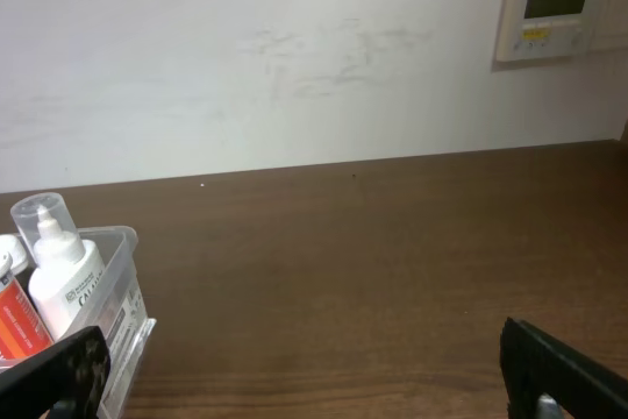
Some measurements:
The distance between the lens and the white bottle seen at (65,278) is 244 mm.
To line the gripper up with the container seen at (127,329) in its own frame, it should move 121 mm left and 127 mm down.
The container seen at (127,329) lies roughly 227 mm from the fingertips.
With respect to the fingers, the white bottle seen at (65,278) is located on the left.
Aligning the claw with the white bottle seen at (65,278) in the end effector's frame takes 146 mm left and 72 mm down.
